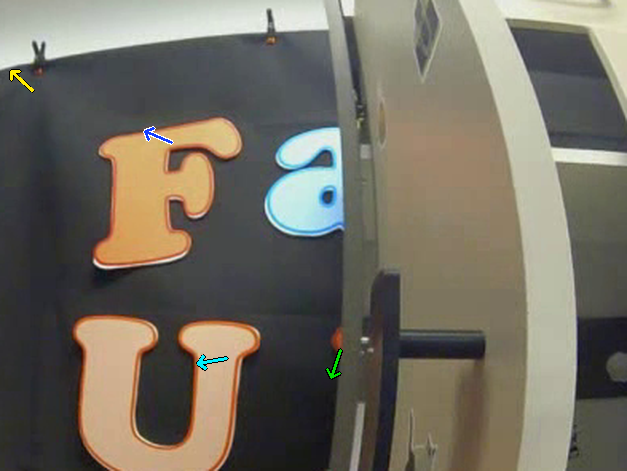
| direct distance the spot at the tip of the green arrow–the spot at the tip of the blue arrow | 25.8 inches. |
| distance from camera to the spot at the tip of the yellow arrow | 42.5 inches. |
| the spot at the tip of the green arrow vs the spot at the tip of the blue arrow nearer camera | The spot at the tip of the green arrow. |
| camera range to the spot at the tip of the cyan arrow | 32.3 inches. |
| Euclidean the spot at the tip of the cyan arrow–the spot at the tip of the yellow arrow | 37.8 inches. |
